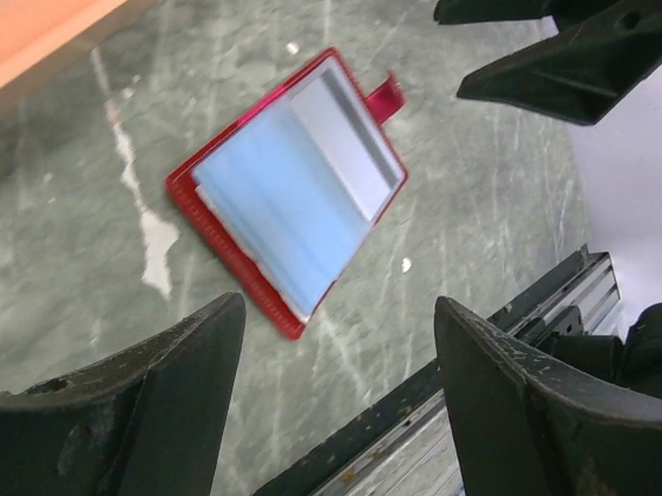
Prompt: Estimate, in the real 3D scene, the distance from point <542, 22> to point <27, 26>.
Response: 0.622 m

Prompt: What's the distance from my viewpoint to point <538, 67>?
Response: 0.220 m

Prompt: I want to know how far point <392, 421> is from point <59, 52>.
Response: 0.282 m

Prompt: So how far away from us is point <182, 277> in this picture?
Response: 0.210 m

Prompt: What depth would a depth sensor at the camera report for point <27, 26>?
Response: 0.177 m

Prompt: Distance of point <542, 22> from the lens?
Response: 0.602 m

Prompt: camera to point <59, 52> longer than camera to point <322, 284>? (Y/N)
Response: N

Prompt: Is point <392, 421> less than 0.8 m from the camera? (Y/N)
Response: Y

